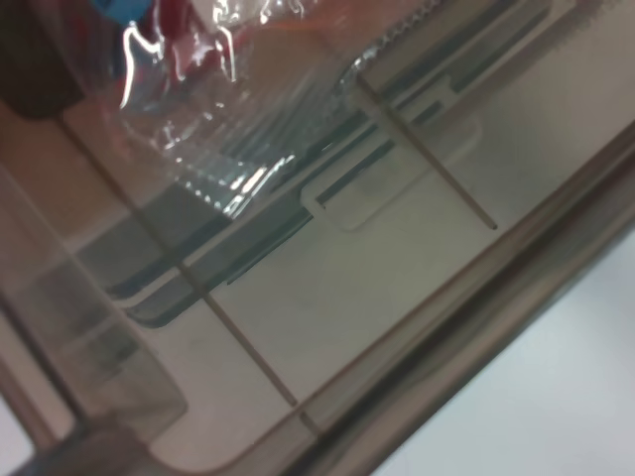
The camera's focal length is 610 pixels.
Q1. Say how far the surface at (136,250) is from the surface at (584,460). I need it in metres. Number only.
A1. 0.207

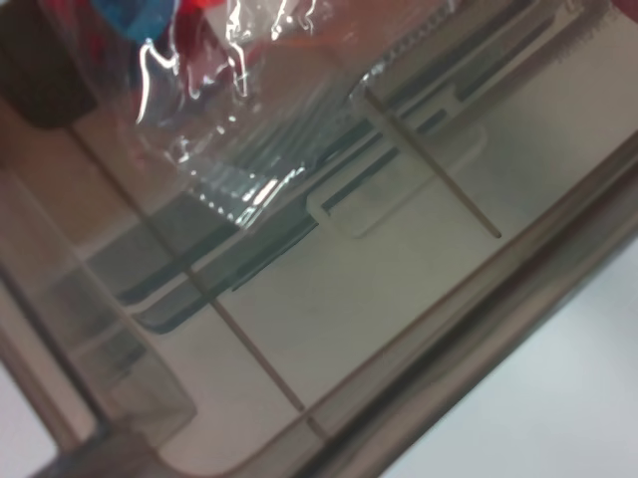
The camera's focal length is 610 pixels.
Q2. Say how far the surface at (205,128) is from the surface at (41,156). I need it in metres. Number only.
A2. 0.072

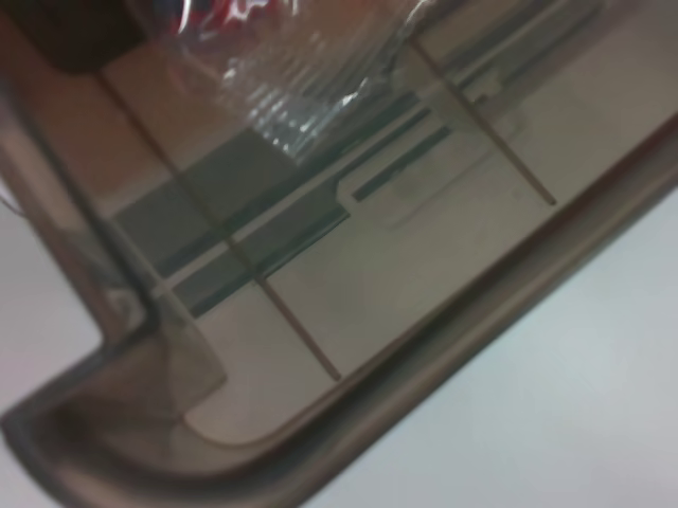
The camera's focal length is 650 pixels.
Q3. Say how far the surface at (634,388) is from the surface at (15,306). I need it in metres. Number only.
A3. 0.262

